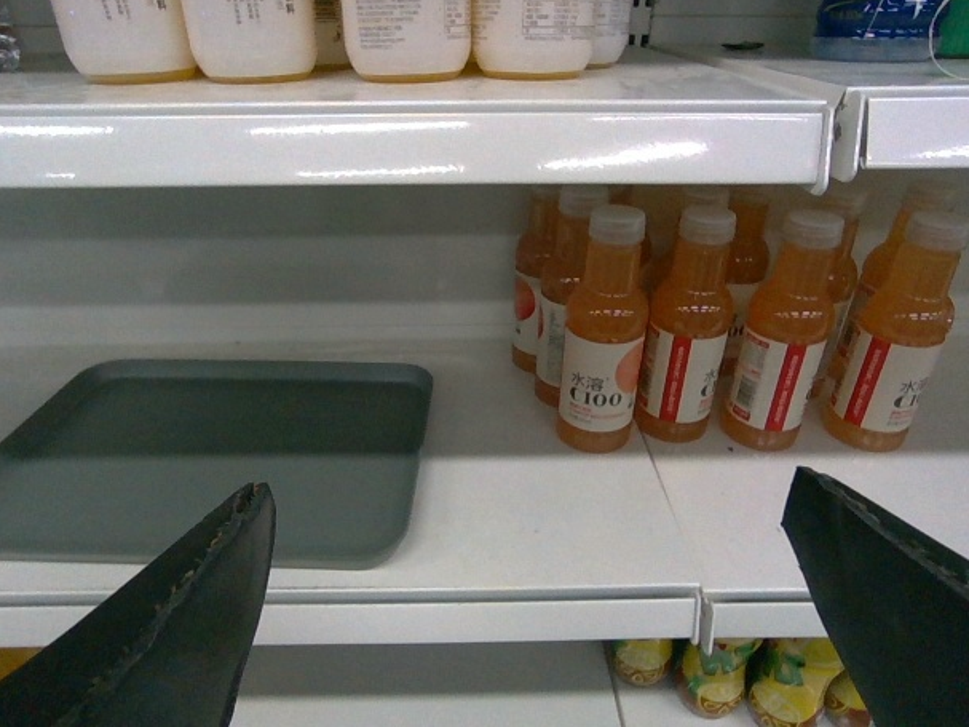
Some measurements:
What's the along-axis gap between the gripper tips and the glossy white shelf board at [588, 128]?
~0.206 meters
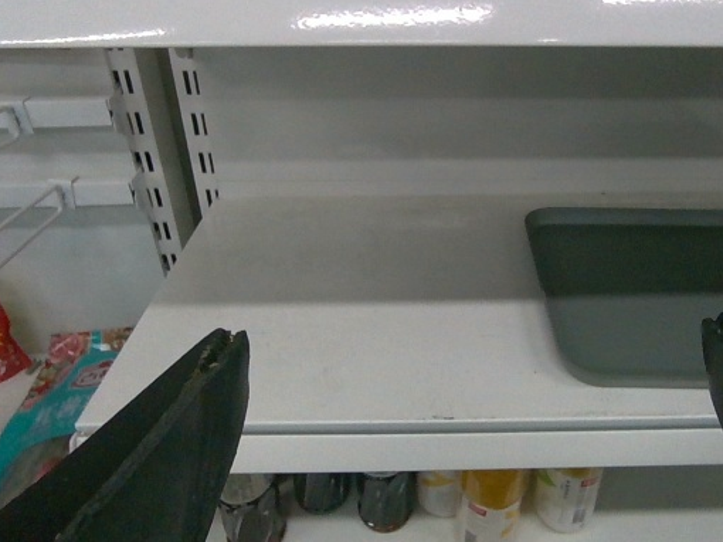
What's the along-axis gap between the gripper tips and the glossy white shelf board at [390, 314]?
~0.300 meters
